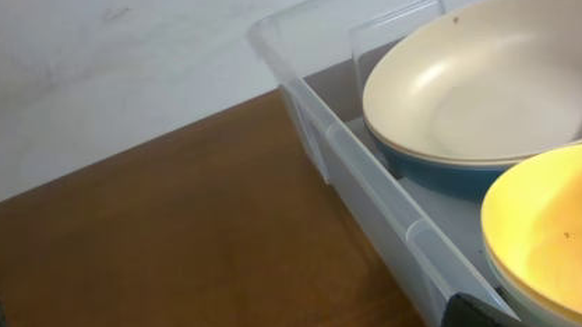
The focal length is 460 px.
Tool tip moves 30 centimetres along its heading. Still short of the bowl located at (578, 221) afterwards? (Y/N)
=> N
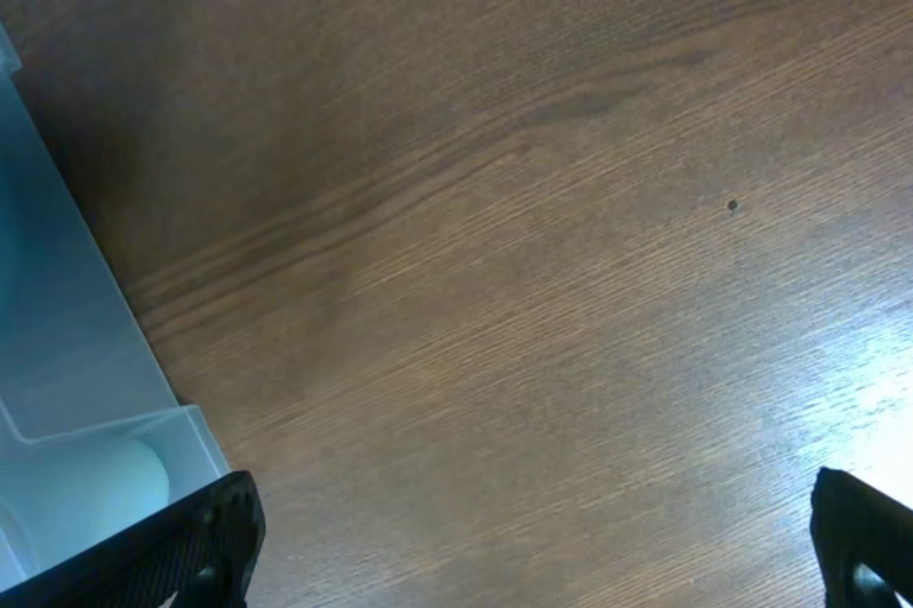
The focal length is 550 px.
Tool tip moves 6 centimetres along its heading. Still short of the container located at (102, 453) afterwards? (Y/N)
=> Y
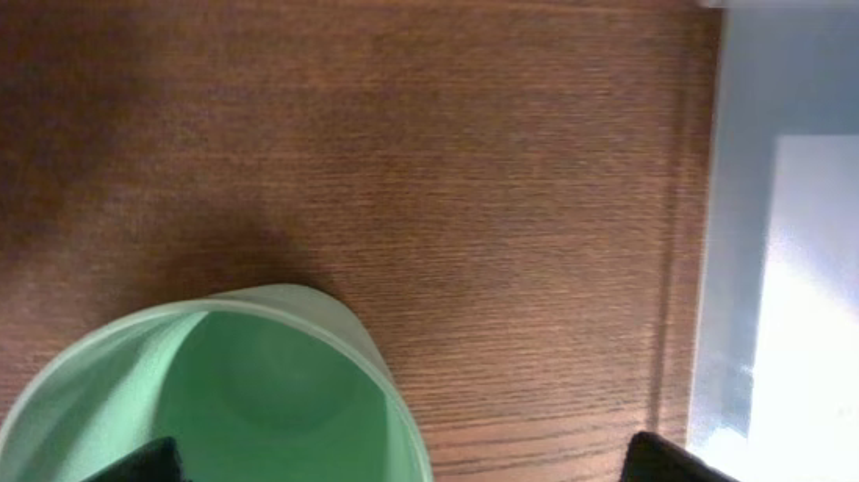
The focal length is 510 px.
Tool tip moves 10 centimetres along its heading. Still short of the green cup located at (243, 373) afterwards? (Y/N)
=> N
